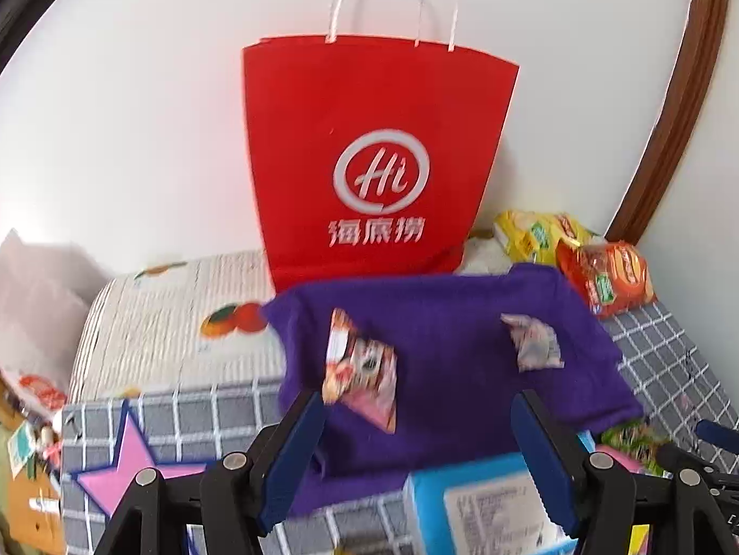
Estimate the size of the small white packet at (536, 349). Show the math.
Physical size ~ 6.2 cm
Endpoints: (525, 315), (543, 369)
Size in the image = sqrt((543 - 525)**2 + (369 - 315)**2) = 57 px
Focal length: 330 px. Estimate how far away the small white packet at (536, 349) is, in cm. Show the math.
Distance = focal length * physical size / size in the image = 330 * 6.2 / 57 = 35.9 cm
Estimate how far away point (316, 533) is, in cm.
20.4
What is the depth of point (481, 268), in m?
0.45
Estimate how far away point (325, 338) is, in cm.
31.5
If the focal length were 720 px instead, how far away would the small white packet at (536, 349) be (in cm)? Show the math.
Distance = focal length * physical size / size in the image = 720 * 6.2 / 57 = 78.3 cm
